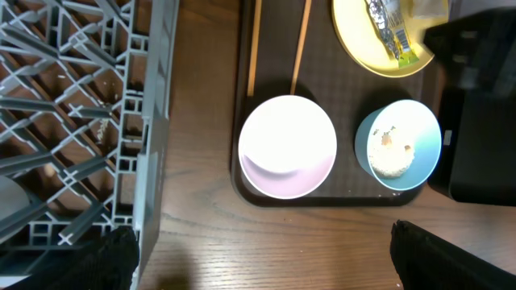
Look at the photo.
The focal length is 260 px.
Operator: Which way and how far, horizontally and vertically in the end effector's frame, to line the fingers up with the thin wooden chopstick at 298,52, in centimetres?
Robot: 5.0cm right, then 3.1cm up.
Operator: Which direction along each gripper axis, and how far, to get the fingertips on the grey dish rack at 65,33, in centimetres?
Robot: 20.0cm left, then 5.9cm up, then 21.8cm forward.
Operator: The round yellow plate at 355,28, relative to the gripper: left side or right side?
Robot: Right.
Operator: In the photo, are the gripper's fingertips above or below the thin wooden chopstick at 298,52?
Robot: Below.
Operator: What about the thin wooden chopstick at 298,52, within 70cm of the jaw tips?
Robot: Yep.
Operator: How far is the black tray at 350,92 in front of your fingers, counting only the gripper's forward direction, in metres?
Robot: About 0.292m.
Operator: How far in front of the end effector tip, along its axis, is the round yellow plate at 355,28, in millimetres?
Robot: About 323mm.
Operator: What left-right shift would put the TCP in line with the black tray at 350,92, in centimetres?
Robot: 12.6cm right.
